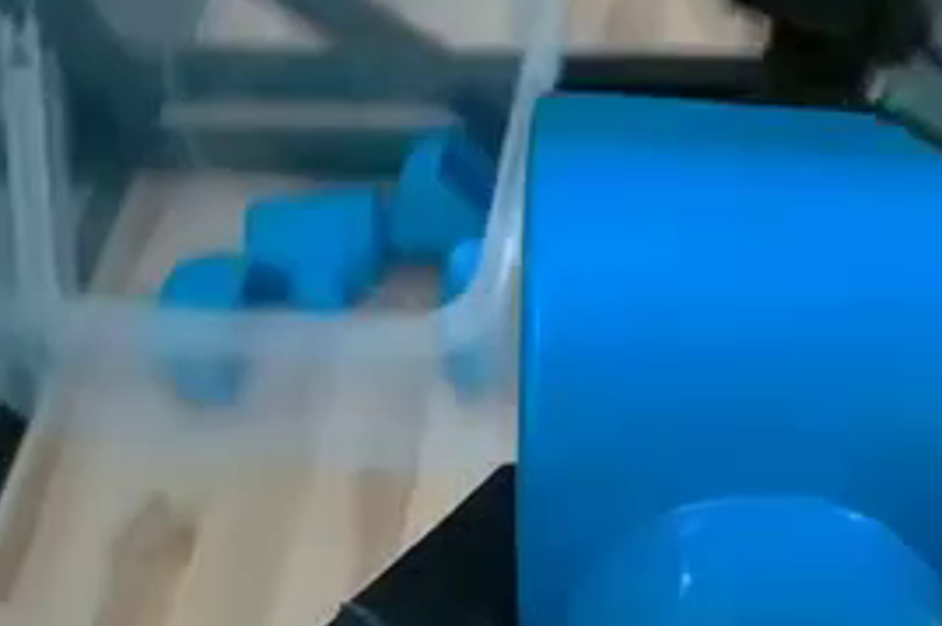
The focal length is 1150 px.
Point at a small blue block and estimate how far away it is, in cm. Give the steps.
Pixel: (309, 229)
Opposite edges: (246, 248), (379, 248)
Span in the image = 379 − 246 = 133 px
Physical span ≈ 6.2 cm
Distance from the camera = focal length × physical span / span in the image = 1150 × 6.2 / 133 = 53.6 cm
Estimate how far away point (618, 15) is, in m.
0.655
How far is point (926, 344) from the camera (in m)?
0.076
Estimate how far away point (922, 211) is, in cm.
8.3
